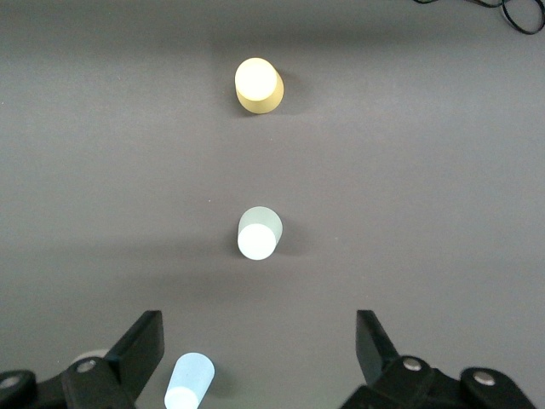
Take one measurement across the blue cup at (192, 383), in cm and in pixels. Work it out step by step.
Real span ~ 6.9 cm
Edges: (170, 376), (207, 389)
Span in the image = sqrt((207 - 170)**2 + (389 - 376)**2) = 39 px
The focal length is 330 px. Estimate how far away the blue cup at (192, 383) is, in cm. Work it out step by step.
Distance from the camera = focal length * real span / span in the image = 330 * 6.9 / 39 = 58.4 cm
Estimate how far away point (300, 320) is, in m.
0.603
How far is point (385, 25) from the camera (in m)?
0.507
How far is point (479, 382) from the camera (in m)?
0.094
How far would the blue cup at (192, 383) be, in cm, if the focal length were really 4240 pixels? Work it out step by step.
Distance from the camera = focal length * real span / span in the image = 4240 * 6.9 / 39 = 750.2 cm
